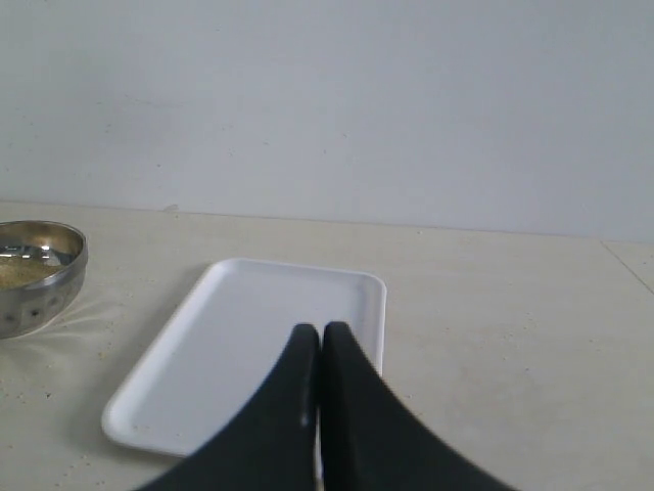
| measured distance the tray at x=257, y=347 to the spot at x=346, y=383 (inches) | 15 |
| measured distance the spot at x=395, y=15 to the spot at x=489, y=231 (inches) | 12 |
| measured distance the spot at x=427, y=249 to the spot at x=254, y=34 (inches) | 13 |
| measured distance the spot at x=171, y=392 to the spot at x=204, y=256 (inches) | 9 |
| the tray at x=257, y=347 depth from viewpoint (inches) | 18 |
